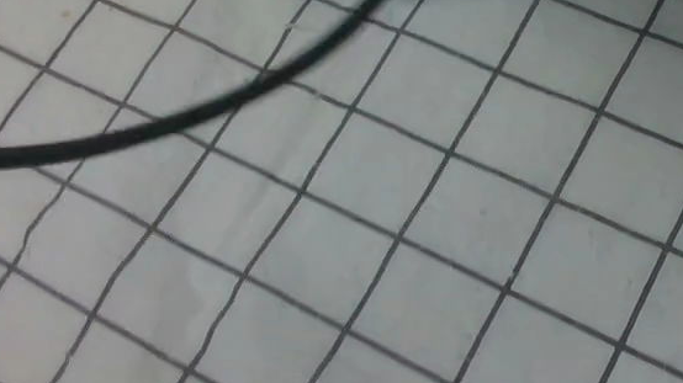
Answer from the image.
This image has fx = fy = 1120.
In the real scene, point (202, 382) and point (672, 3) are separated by 0.239 m, point to point.
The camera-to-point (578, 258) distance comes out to 0.413 m.
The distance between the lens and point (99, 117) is 0.511 m.
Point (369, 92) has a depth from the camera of 0.472 m.
